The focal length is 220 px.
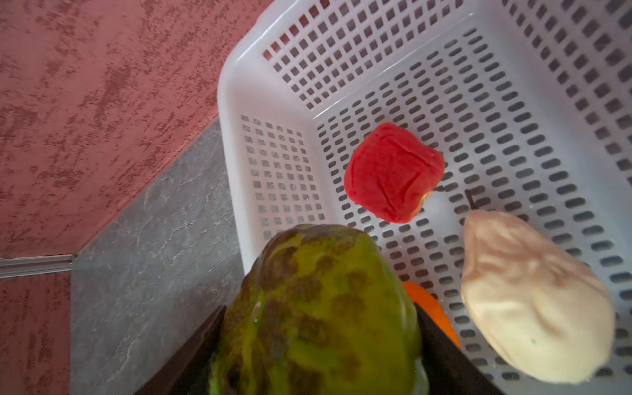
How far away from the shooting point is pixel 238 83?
0.205 meters

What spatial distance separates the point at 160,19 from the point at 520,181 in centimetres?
38.4

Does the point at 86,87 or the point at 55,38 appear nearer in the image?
the point at 55,38

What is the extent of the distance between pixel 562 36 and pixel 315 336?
22.2cm

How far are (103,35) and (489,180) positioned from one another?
41.0 cm

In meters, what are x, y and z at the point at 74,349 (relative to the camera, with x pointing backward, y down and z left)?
(-0.556, 0.370, 0.596)

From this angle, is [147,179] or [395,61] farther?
[147,179]

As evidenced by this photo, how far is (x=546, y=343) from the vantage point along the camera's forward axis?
0.111 m

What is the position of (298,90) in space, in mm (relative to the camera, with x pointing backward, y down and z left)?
(-235, -101, 15)

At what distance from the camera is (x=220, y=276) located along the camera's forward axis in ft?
1.076

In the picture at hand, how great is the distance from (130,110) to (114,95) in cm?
3.0

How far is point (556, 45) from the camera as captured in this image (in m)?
0.147

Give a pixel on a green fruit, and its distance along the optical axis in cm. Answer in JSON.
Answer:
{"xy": [318, 314], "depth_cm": 6.5}

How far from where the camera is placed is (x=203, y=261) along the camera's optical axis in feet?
1.150

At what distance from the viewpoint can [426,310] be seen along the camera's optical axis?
164 mm

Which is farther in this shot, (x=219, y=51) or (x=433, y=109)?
(x=219, y=51)

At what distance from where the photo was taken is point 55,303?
2.051 feet

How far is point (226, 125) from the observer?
194 millimetres
